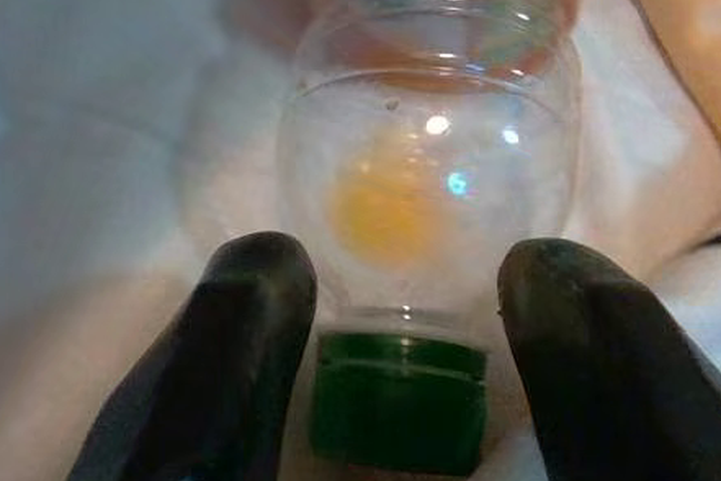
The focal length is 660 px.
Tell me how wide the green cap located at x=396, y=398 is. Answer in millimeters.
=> 29
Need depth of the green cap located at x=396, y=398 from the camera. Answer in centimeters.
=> 10.6
